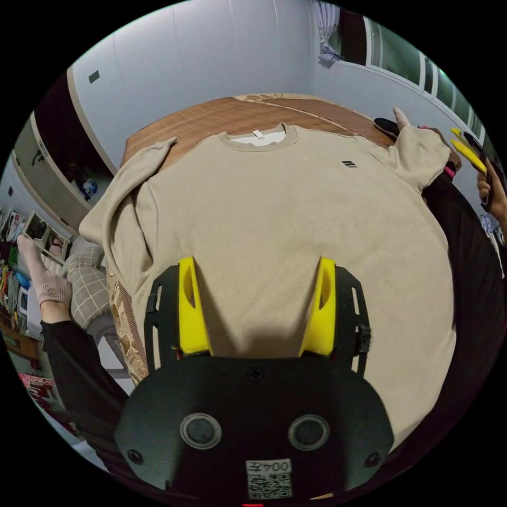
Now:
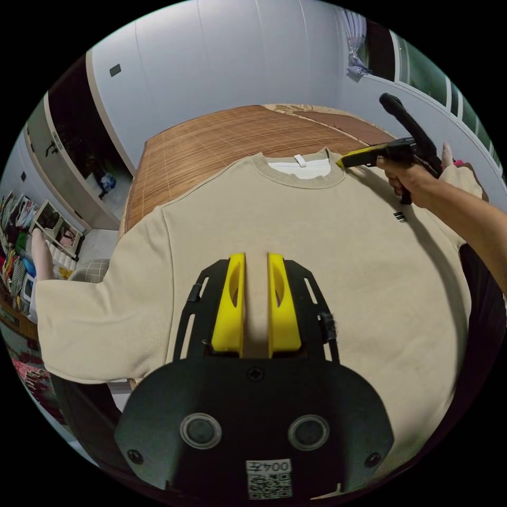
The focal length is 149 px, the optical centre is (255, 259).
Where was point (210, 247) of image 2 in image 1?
[182, 195]
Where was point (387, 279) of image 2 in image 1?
[333, 203]
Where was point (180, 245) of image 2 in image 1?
[160, 199]
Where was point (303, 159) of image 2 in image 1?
[261, 133]
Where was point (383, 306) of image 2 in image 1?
[331, 221]
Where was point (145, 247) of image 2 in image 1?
[133, 207]
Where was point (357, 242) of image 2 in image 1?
[302, 180]
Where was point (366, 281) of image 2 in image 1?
[311, 203]
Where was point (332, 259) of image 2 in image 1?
[278, 190]
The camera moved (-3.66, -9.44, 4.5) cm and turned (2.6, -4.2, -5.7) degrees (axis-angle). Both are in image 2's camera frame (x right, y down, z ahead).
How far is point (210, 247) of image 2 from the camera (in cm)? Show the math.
Same point in image 1: (182, 195)
Lens distortion: too large to triangulate
Depth by eye ≈ 19.4 cm
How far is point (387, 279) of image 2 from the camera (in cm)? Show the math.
Same point in image 1: (333, 203)
Lens distortion: too large to triangulate
Depth by eye ≈ 15.9 cm
